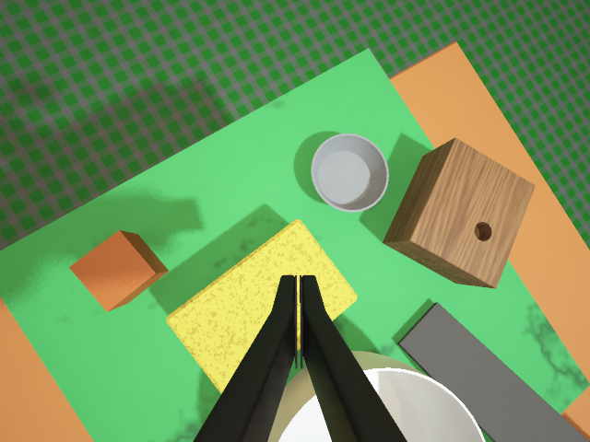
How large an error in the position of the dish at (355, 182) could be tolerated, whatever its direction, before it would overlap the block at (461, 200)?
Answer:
About 21 millimetres
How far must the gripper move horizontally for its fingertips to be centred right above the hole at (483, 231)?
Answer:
About 139 millimetres
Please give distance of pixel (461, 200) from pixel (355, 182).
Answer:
About 72 millimetres
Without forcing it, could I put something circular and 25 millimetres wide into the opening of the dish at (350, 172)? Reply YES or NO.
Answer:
YES
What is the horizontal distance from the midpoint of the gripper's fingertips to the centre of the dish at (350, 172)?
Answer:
About 91 millimetres
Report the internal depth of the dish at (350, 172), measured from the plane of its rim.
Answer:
About 14 millimetres
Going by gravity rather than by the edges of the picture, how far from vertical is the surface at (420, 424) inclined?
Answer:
About 20 degrees
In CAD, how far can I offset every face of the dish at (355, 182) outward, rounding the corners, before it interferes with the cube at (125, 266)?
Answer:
About 112 millimetres
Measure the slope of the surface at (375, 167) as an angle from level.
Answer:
About 64 degrees
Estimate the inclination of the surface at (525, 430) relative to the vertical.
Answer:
About 70 degrees
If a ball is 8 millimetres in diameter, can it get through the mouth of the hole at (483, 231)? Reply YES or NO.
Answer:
YES
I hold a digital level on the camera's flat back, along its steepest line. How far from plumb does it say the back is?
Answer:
About 79 degrees
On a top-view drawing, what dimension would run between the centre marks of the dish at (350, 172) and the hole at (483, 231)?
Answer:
About 93 millimetres
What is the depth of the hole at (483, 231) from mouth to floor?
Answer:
About 11 millimetres
